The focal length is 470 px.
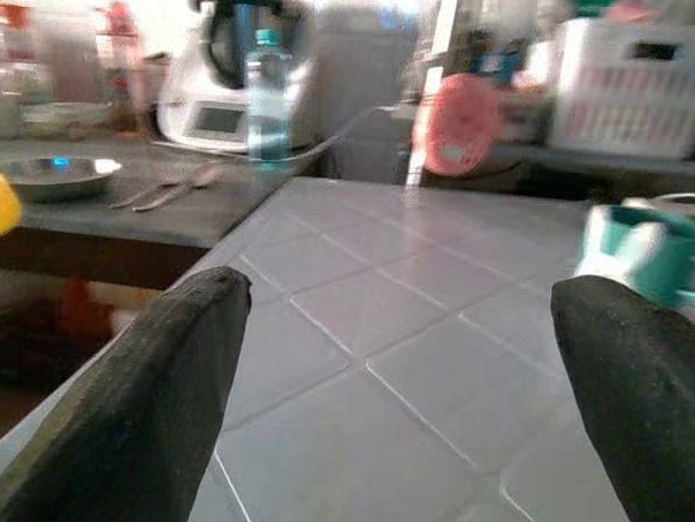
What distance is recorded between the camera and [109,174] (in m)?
0.629

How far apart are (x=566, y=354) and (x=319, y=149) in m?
1.025

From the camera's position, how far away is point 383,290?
418 mm

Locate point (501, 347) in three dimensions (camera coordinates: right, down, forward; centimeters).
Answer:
(11.3, 6.3, 34.3)

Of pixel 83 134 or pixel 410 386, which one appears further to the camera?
pixel 83 134

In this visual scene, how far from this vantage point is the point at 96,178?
1.976ft

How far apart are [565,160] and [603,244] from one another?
490 millimetres

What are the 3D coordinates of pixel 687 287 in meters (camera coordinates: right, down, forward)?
(0.234, 0.018, 0.318)

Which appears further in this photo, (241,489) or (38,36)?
(38,36)

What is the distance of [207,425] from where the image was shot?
80 mm

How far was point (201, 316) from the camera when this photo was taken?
7.6 cm

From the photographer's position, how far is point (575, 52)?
0.699 meters

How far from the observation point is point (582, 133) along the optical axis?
74.2cm

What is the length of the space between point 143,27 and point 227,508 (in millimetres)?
1198

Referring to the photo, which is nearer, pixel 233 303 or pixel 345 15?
pixel 233 303

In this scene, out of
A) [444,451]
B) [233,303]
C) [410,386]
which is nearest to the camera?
[233,303]

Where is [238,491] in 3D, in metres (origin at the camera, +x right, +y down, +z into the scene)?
(-0.049, 0.104, 0.211)

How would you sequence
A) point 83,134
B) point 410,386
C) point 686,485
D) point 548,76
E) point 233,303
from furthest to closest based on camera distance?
point 83,134 → point 548,76 → point 410,386 → point 233,303 → point 686,485

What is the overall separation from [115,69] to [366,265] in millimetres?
855

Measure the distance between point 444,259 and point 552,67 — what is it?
0.477 meters

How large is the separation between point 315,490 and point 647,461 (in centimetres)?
17.5

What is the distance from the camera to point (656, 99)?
0.707 m

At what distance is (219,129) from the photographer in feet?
2.931
